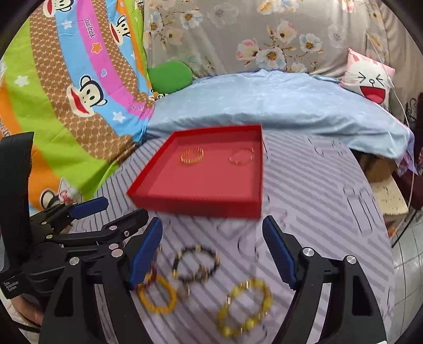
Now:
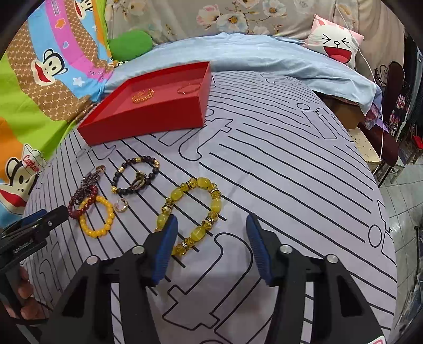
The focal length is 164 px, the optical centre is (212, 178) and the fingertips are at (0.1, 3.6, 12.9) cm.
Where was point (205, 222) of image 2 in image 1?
[257, 316]
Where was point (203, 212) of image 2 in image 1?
[256, 307]
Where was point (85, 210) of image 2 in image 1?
[145, 287]
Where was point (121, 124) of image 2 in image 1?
[176, 204]
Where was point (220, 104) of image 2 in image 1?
[275, 191]
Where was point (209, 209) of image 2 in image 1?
[261, 305]
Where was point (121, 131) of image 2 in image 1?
[175, 208]
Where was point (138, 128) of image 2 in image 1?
[195, 212]
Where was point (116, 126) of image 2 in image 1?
[171, 203]
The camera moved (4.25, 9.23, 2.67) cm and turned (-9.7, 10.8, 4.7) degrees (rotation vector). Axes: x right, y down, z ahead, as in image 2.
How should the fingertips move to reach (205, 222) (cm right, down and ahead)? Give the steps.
In image 1: (257, 316)
Lens distortion: too large to triangulate
Depth ~ 14.0 cm
Right of the camera = (x - centre x) * depth / focal length = (205 - 212) * 14.0 / 164 = -0.6 cm
Down from the camera = (y - centre y) * depth / focal length = (222 - 178) * 14.0 / 164 = 3.8 cm
From the fingertips = (right, down, depth) - fingertips = (-0.6, 3.8, 14.0) - (0.1, 3.6, 12.9) = (-0.7, 0.2, 1.1) cm
Between the fingers? maybe
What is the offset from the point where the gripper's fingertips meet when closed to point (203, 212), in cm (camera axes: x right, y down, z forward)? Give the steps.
In image 1: (256, 307)
Lens distortion: too large to triangulate
Depth ~ 15.2 cm
Right of the camera = (x - centre x) * depth / focal length = (203 - 212) * 15.2 / 164 = -0.8 cm
Down from the camera = (y - centre y) * depth / focal length = (212 - 178) * 15.2 / 164 = 3.2 cm
From the fingertips = (right, down, depth) - fingertips = (-0.8, 3.2, 15.2) - (0.1, 3.6, 12.9) = (-0.9, -0.4, 2.3) cm
Between the fingers? no
